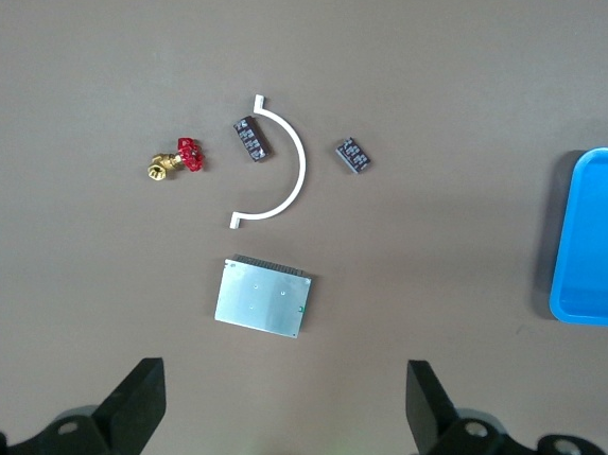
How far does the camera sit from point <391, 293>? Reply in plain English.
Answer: Looking through the camera, point <391, 293> is about 64.7 cm away.
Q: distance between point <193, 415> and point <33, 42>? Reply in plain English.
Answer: A straight line from point <193, 415> to point <33, 42> would be 63.2 cm long.
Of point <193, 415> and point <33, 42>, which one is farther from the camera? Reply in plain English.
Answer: Of point <33, 42> and point <193, 415>, the more remote from the camera is point <193, 415>.
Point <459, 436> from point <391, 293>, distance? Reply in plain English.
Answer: Going straight from point <459, 436> to point <391, 293> covers 55.7 cm.
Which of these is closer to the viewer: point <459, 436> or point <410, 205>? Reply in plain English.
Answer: Of point <459, 436> and point <410, 205>, the camera is closer to point <459, 436>.
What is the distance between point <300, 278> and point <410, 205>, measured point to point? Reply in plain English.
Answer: From point <300, 278> to point <410, 205> it is 19.9 cm.
